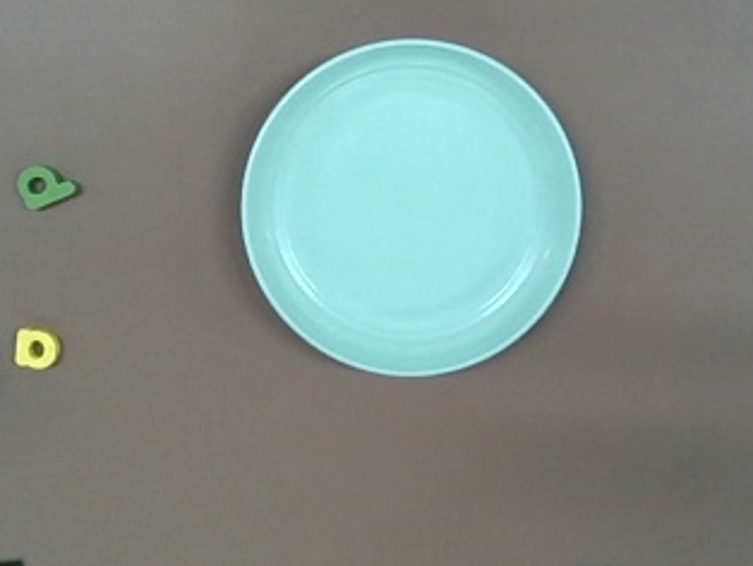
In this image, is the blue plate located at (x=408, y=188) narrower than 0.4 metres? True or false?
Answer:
True.
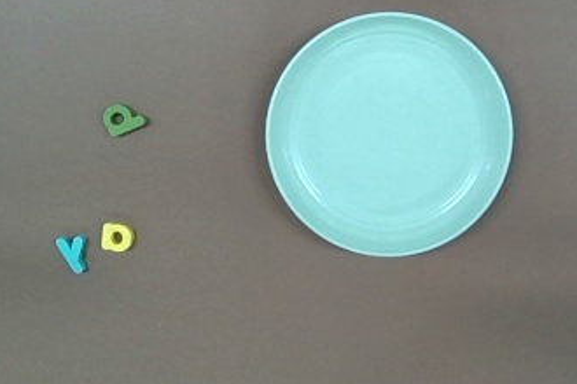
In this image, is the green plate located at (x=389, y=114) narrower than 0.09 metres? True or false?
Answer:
False.
